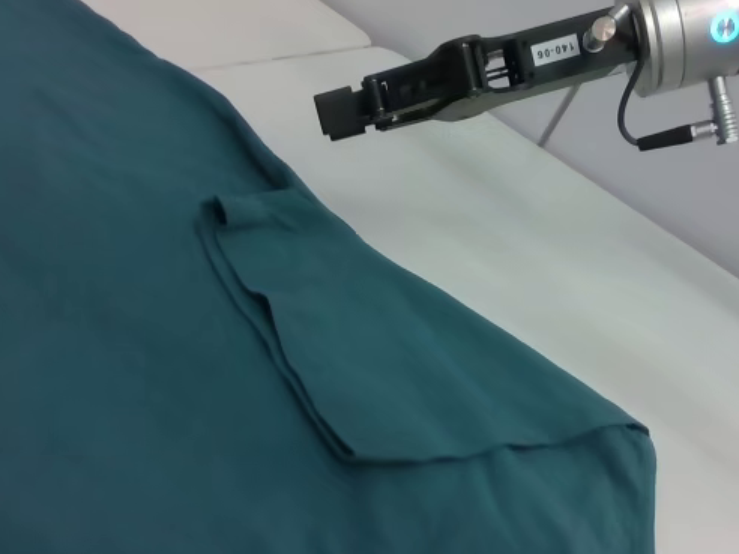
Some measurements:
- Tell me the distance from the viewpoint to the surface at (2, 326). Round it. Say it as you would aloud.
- thirty-six centimetres
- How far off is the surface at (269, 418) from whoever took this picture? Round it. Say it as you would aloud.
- thirty-eight centimetres
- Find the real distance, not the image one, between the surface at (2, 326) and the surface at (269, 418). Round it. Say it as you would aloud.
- eleven centimetres
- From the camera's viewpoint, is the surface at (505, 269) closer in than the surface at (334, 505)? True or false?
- false
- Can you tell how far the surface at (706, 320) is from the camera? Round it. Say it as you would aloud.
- sixty-six centimetres
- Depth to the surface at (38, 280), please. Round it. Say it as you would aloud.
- thirty-nine centimetres
